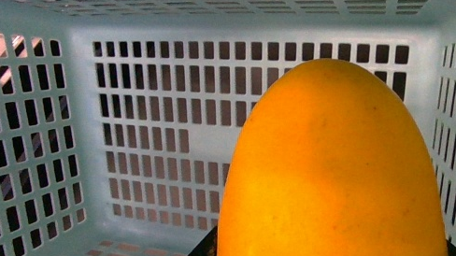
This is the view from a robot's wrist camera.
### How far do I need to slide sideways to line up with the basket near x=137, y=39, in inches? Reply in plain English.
With respect to the gripper tips, the lateral displacement of the basket near x=137, y=39 is 5.2 in left.

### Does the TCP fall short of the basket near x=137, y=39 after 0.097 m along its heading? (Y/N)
Y

